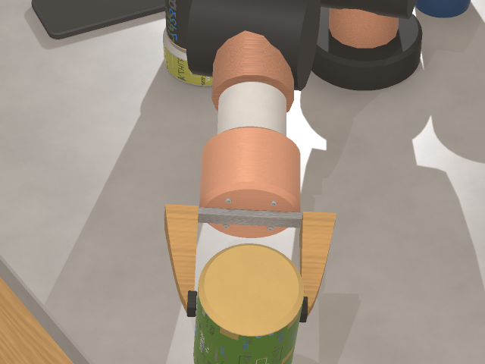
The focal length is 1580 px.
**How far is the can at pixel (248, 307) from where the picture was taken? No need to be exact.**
1.1 m

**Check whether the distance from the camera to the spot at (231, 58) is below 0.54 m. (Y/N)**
N

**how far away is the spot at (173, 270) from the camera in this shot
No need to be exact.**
1.2 m

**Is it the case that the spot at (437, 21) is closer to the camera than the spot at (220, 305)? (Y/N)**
N

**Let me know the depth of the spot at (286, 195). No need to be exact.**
1.2 m

